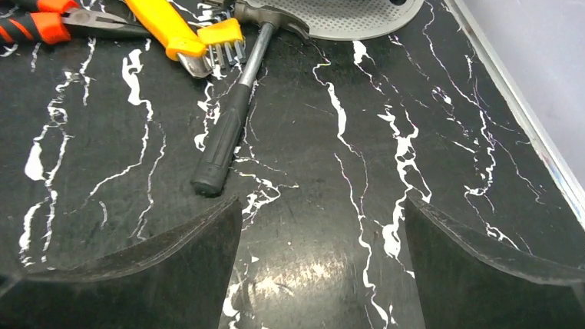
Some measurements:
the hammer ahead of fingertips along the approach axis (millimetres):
179
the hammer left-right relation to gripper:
left
